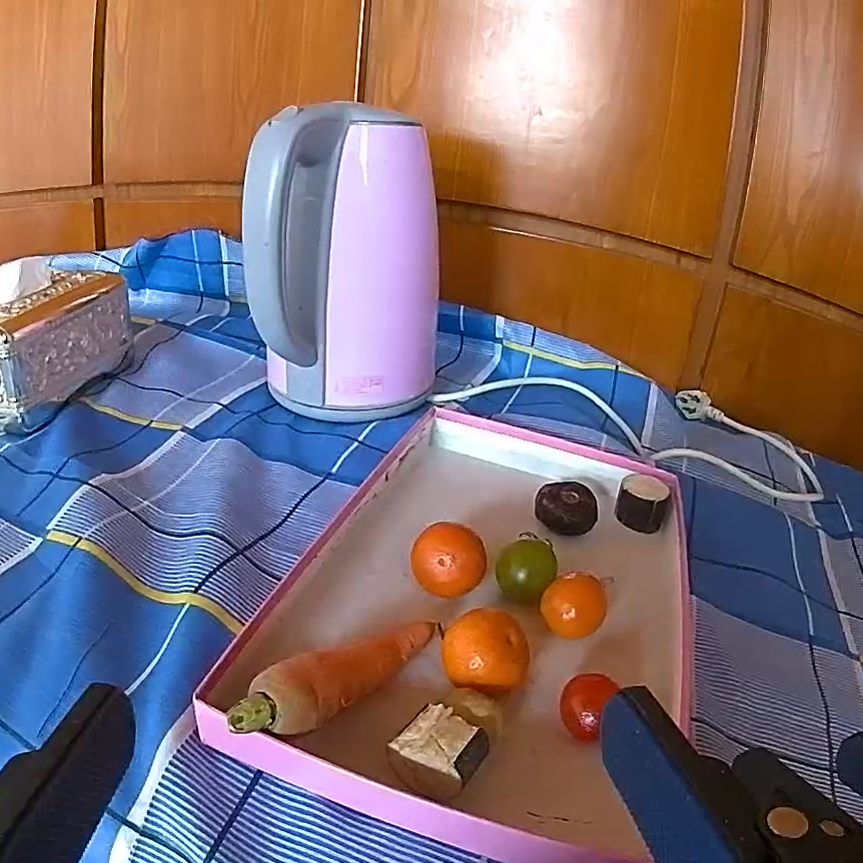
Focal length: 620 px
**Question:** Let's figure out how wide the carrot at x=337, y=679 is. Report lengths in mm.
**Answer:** 25 mm

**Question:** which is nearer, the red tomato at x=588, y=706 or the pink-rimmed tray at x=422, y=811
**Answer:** the pink-rimmed tray

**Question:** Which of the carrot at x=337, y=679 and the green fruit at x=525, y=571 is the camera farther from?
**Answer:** the green fruit

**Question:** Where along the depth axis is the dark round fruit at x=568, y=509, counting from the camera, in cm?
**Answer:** 36.3 cm

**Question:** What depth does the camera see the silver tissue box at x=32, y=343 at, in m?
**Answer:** 0.434 m

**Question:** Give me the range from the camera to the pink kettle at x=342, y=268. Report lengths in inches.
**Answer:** 16.2 in

